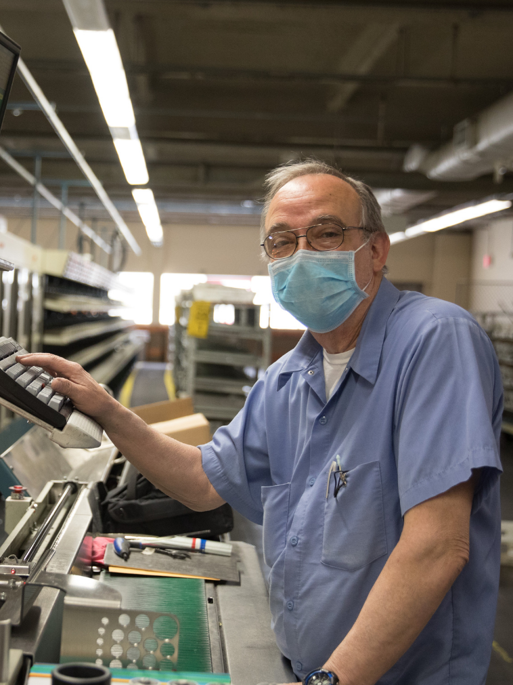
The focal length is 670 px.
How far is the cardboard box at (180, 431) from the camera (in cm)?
320.9
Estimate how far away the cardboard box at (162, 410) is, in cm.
394.3
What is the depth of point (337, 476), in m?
1.312
